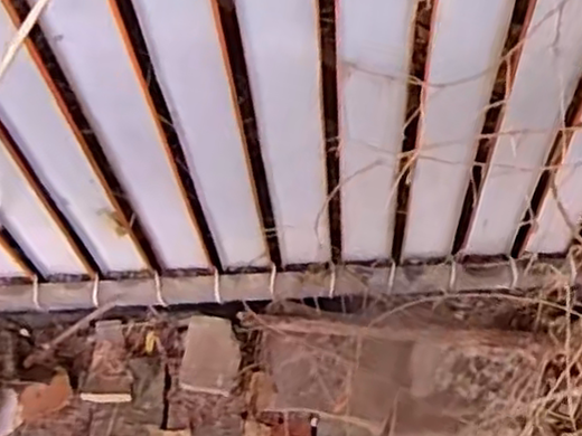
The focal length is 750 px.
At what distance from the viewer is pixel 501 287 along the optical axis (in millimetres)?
1264

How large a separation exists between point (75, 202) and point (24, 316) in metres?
0.350

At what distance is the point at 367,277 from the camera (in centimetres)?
127.0

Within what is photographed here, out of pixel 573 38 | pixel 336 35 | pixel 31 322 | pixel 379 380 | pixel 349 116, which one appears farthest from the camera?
pixel 31 322

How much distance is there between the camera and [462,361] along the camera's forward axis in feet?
3.861

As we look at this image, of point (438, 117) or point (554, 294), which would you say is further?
point (554, 294)

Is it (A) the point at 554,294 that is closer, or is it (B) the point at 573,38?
(B) the point at 573,38

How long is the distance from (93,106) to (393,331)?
0.570m

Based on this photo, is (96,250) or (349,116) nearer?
(349,116)

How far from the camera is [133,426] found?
124.4 centimetres

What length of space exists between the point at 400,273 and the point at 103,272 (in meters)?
0.506

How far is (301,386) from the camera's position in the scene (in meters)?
1.227

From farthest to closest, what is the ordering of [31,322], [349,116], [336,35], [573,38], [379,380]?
[31,322]
[379,380]
[349,116]
[336,35]
[573,38]

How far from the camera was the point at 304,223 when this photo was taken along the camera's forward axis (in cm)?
120.6

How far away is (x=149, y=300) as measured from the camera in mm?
1313

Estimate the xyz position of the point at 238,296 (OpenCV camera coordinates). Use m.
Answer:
(-0.089, 0.139, 1.311)

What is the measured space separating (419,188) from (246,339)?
0.421 meters

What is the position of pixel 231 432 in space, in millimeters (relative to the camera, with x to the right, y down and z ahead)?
(-98, 357, 1235)

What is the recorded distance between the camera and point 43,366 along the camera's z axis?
1.343m

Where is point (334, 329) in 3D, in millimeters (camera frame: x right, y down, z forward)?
(70, 179, 1193)

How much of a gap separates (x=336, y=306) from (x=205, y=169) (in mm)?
376

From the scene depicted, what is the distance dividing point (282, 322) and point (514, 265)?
15.88 inches

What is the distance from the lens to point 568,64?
76.8 cm
